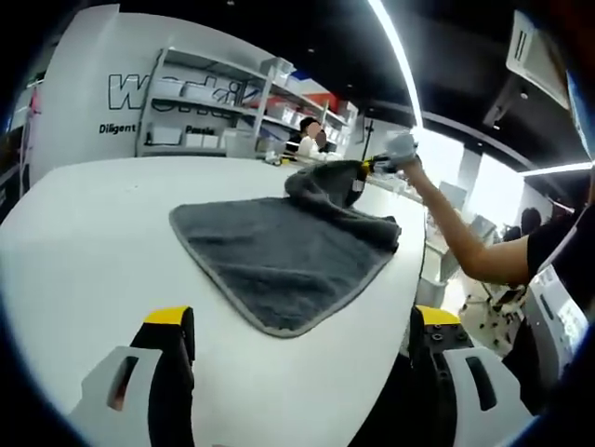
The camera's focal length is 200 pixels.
| depth reading for the surface at <311, 384> | 12 cm |
| depth reading for the surface at <247, 376> | 11 cm |
| depth reading for the surface at <404, 77> | 206 cm |
| depth reading for the surface at <288, 250> | 29 cm |
| depth reading for the surface at <142, 250> | 19 cm |
| depth reading for the surface at <257, 293> | 19 cm |
| the surface at <219, 354> distance from lens | 12 cm |
